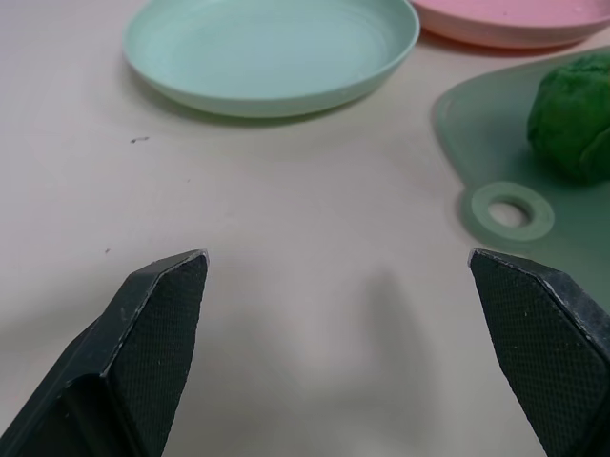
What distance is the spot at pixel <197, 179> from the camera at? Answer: about 18.8 cm
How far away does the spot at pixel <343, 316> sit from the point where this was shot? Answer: about 13.7 cm
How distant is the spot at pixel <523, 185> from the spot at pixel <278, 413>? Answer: about 14.8 cm
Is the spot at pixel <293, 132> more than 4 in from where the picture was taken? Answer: yes
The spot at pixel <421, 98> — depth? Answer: about 22.7 cm
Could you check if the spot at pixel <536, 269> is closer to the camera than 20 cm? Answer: yes
